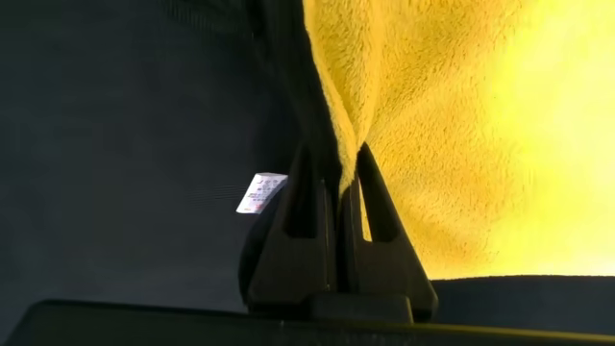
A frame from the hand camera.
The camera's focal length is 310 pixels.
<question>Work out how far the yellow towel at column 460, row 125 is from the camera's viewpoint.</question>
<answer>The z-distance from the camera to the yellow towel at column 460, row 125 is 0.132 metres.</answer>
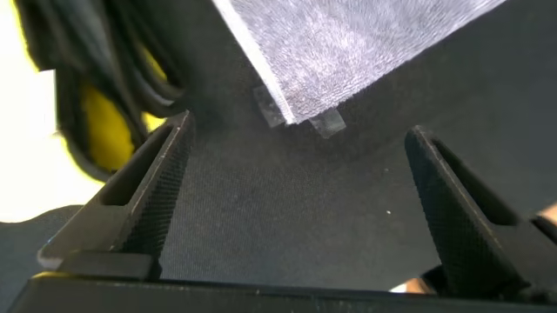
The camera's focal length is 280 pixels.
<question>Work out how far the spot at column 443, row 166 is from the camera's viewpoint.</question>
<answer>The z-distance from the camera to the spot at column 443, row 166 is 0.094 metres.</answer>
